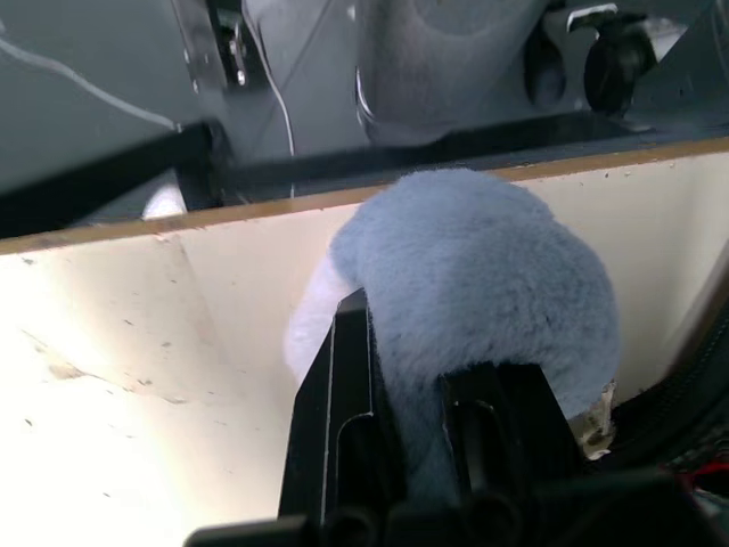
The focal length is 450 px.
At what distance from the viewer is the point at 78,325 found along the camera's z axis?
0.136 meters

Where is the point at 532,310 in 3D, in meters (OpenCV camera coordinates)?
(0.027, 0.006, 0.068)

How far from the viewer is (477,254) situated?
0.070 meters

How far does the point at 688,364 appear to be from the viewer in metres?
0.142

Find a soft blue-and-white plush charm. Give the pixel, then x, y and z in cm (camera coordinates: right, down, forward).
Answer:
(480,286), at (1.8, 0.2, 6.8)

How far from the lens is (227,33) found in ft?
2.300

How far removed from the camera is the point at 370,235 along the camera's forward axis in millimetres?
80

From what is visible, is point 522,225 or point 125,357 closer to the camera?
point 522,225

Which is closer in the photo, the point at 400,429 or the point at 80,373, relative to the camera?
the point at 400,429

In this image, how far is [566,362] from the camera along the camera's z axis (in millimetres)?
70

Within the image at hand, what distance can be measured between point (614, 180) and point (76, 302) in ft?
0.518

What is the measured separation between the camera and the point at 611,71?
520 mm

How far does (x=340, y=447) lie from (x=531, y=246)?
0.043 meters

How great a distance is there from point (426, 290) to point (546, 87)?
72.3 cm

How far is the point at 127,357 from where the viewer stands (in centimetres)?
14.1

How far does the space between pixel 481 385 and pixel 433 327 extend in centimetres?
1.0

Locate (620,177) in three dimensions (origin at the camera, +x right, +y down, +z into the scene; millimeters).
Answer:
(71, -26, 121)

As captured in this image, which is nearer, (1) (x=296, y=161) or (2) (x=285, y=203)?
(2) (x=285, y=203)
